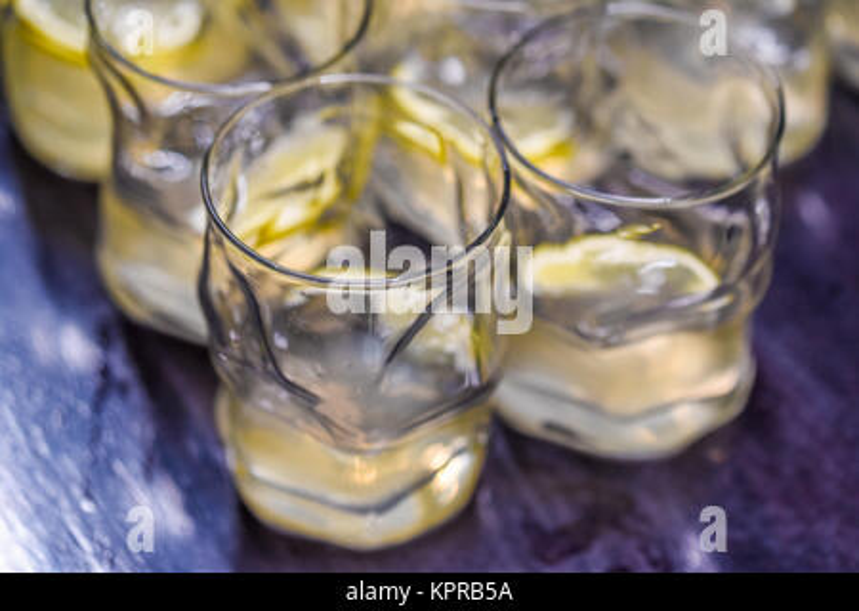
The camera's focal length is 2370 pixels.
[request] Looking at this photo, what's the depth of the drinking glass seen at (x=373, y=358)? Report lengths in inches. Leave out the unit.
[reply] 22.9
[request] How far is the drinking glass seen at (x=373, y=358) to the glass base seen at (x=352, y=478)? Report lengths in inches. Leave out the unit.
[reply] 1.2
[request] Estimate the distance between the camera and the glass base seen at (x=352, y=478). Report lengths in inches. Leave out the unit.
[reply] 23.2
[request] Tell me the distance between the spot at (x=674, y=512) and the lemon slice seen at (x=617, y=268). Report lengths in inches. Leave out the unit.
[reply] 2.6
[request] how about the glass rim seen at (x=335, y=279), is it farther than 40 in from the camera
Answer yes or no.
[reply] no
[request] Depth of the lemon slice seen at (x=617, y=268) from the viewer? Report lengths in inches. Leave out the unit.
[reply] 24.7
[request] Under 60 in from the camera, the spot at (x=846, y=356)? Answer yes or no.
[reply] yes
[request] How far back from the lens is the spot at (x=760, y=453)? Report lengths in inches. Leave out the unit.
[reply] 24.8
